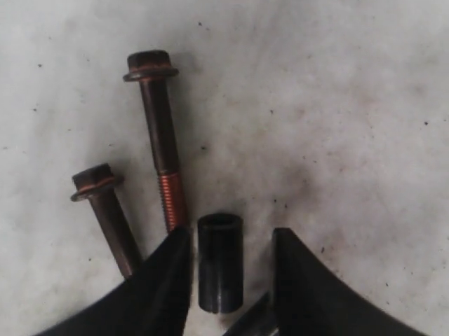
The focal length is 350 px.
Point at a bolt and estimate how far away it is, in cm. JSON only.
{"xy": [95, 182], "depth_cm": 12.9}
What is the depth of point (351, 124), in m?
0.13
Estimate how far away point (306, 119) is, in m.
0.14
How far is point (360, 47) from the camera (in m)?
0.13
